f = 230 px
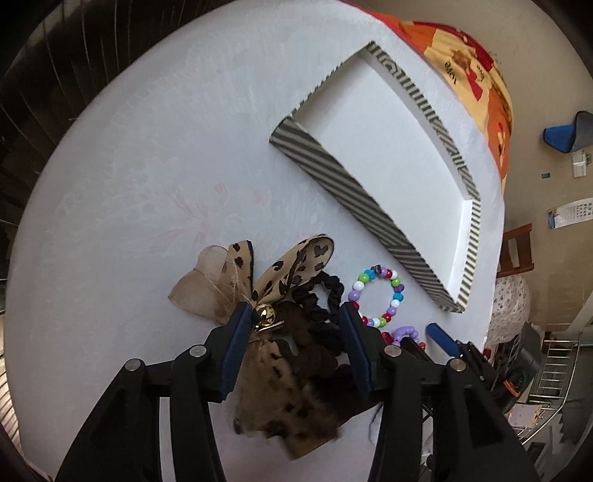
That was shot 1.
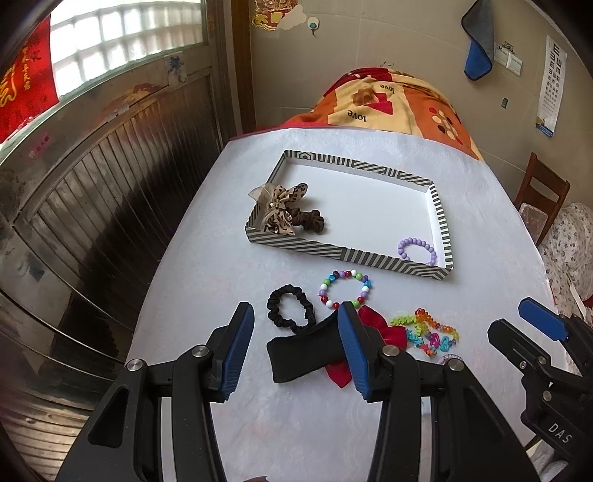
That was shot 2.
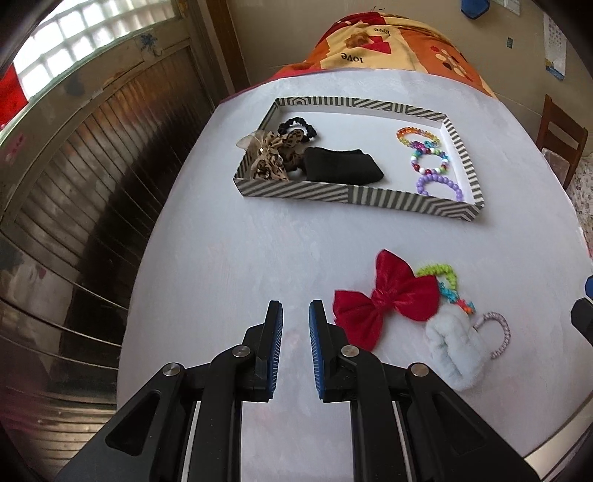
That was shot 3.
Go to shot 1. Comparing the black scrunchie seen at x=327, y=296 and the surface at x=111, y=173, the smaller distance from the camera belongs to the surface at x=111, y=173.
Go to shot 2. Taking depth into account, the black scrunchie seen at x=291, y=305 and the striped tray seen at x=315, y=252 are 3.5 inches apart.
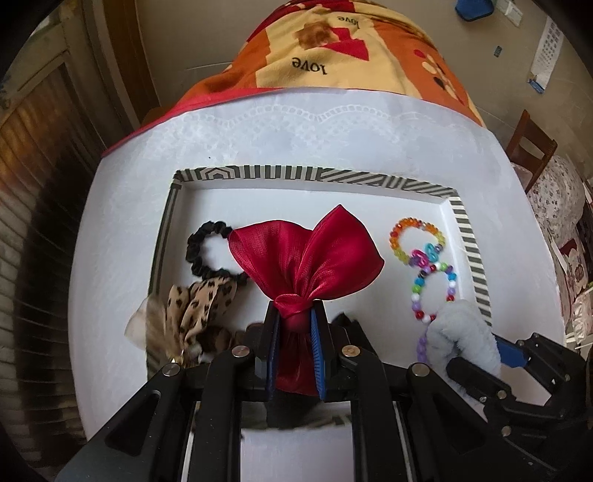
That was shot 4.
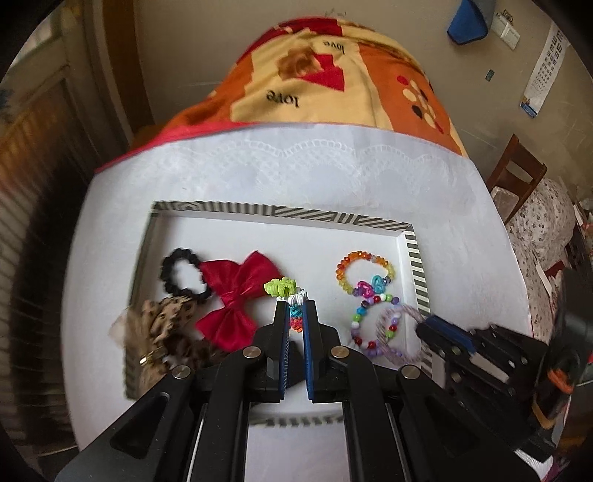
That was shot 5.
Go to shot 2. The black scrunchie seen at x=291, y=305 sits 11.7 inches from the camera.
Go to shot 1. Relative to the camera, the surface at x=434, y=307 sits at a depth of 10.7 inches.
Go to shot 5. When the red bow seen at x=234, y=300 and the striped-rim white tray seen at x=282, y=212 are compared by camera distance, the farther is the striped-rim white tray.
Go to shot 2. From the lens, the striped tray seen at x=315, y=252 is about 13.3 inches away.
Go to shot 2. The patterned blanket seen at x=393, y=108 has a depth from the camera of 20.4 inches.
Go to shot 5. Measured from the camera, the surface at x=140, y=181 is 10.1 inches away.
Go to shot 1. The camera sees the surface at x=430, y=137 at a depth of 11.2 inches.
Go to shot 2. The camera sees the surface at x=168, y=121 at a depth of 16.0 inches.
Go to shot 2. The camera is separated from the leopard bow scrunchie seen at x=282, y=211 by 13.0 inches.
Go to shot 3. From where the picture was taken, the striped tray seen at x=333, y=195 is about 10.6 inches away.
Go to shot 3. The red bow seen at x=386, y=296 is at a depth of 7.8 inches.
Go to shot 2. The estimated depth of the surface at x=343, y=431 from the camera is 7.8 inches.
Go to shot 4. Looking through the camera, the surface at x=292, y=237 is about 4.8 inches away.
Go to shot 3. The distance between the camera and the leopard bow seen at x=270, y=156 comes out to 10.4 inches.
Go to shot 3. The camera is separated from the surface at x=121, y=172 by 12.6 inches.
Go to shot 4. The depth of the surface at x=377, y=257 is 5.1 inches.
